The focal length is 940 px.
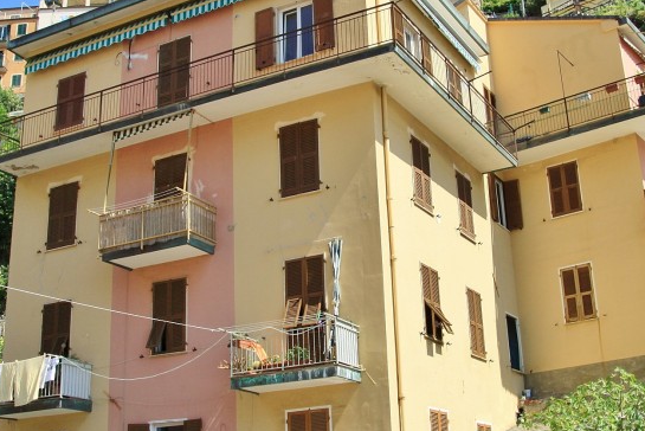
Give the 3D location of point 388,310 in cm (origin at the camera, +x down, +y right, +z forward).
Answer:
(180, 126, 1777)

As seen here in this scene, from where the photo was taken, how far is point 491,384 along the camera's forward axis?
70.7 feet

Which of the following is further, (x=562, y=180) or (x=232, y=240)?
(x=562, y=180)

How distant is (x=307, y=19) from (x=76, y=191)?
7.05 m

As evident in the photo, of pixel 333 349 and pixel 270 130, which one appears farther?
pixel 270 130

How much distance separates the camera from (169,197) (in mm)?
20947

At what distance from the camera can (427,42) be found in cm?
2157

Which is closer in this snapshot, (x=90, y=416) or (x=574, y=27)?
(x=90, y=416)

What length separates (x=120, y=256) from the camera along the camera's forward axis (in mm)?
20198

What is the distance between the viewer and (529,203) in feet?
81.2

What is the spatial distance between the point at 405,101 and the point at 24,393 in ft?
33.4

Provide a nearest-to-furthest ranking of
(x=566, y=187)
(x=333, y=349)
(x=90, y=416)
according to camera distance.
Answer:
(x=333, y=349), (x=90, y=416), (x=566, y=187)

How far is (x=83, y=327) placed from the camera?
2124 centimetres

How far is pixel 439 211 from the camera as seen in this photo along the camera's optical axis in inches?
823

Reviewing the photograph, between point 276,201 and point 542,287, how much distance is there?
8.14m

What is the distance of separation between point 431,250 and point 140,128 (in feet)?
23.6

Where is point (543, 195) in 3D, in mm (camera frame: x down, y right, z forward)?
(-519, 5848, 24580)

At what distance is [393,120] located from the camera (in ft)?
65.3

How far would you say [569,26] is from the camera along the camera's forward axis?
2555 centimetres

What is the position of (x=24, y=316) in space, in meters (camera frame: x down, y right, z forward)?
(2.37, -7.00, 22.16)

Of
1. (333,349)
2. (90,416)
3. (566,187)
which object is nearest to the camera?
(333,349)

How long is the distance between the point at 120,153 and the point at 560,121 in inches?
448

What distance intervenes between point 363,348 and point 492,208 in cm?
806
